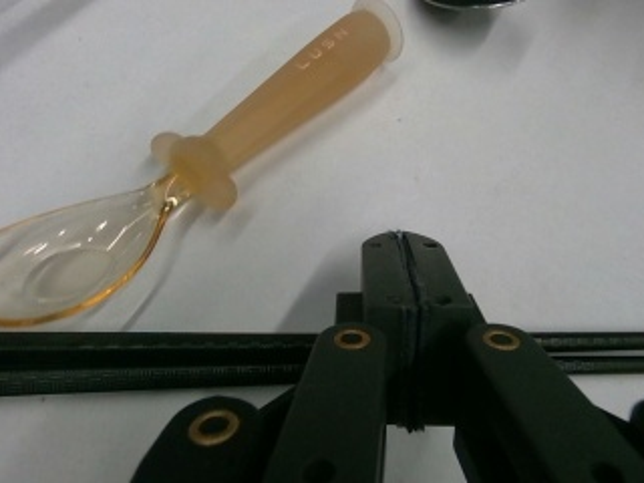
Q: Which of these is closer to the viewer: the spot at pixel column 451, row 49 or the spot at pixel column 327, row 349?
A) the spot at pixel column 327, row 349
B) the spot at pixel column 451, row 49
A: A
Q: camera to the spot at pixel column 15, row 463 distance pls
A) 9.5 centimeters
B) 13.8 centimeters
A: A
Q: Between the spot at pixel column 419, row 381 and the spot at pixel column 475, row 272, how far is it?
A) 8.0 centimeters
B) 5.4 centimeters
A: B
Q: For this image, is the camera closer to the spot at pixel column 115, row 296 or not, when compared with the spot at pixel column 419, row 381?
A) No
B) Yes
A: A
Q: how far between the spot at pixel column 115, row 296 and the spot at pixel column 327, row 349
A) 6.7 centimeters
B) 9.7 centimeters
A: A
Q: What is the distance between the camera and the spot at pixel column 475, row 272?
A) 11.9 centimeters
B) 24.1 centimeters
A: A
Q: Please determine how far apart the spot at pixel column 15, row 463 and the spot at pixel column 451, row 49 are.
A) 141.6 centimeters
B) 34.3 centimeters
C) 69.7 centimeters
D) 16.9 centimeters
A: D
